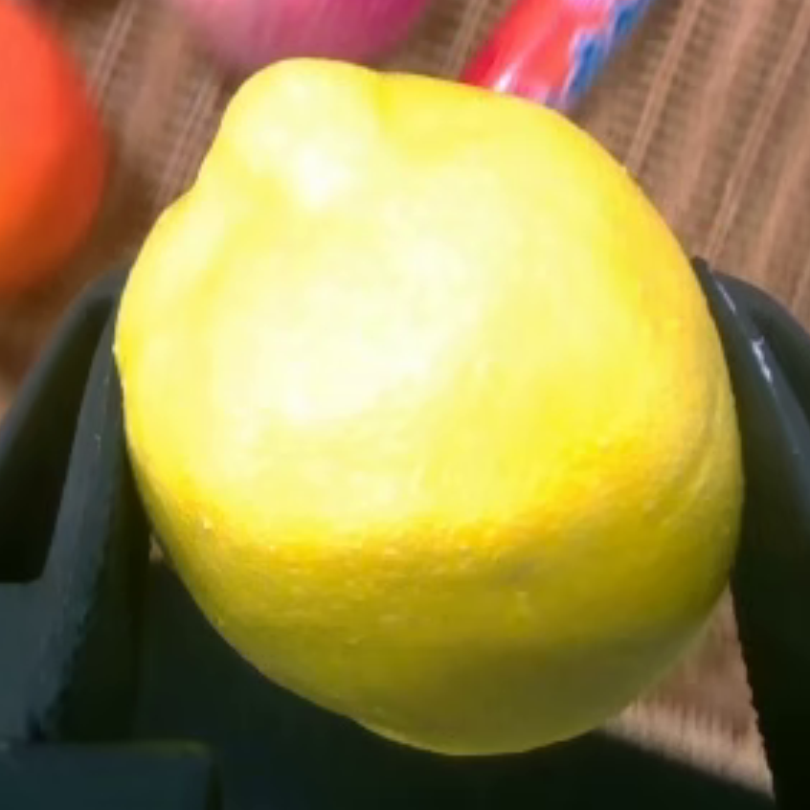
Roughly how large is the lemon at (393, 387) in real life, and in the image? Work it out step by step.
Actual span ≈ 7.1 cm
Edge pixels: (139, 260), (730, 555)
Span in the image = √((730 - 139)² + (555 - 260)²) = 661 px
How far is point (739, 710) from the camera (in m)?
0.237
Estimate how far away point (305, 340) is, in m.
0.084
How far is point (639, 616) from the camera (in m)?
0.093
